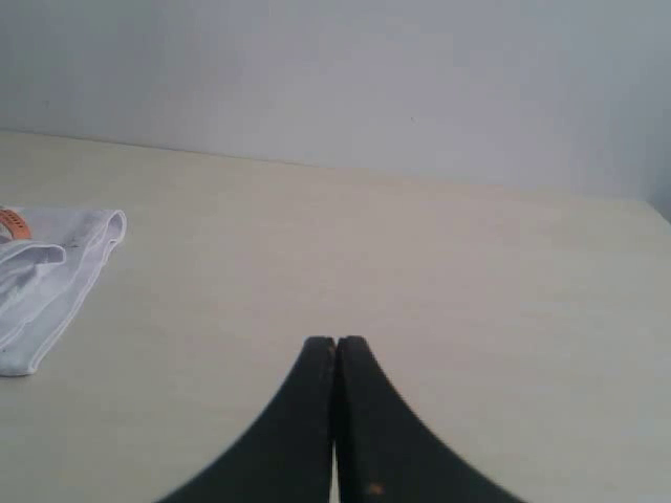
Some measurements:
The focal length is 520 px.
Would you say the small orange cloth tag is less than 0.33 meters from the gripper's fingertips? No.
